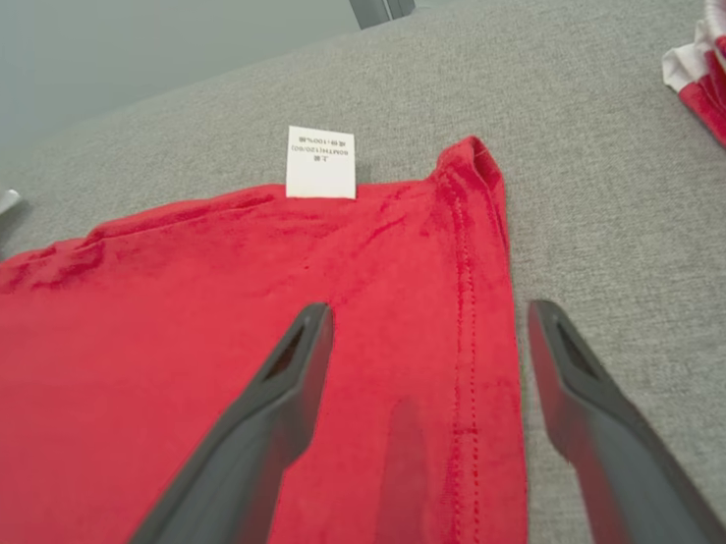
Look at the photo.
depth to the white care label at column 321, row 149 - 0.189m
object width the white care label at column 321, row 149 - 0.026m
